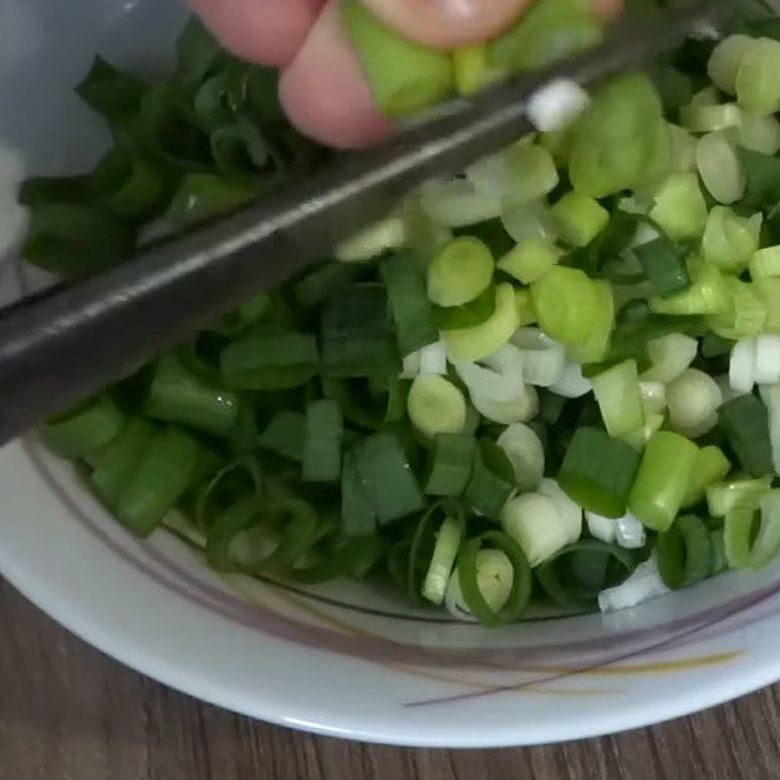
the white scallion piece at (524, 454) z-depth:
25.6 centimeters
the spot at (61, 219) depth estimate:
25.7 centimeters
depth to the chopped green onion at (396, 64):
21.7 centimeters
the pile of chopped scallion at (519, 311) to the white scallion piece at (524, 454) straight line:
1.9 centimeters
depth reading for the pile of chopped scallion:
25.5 centimeters
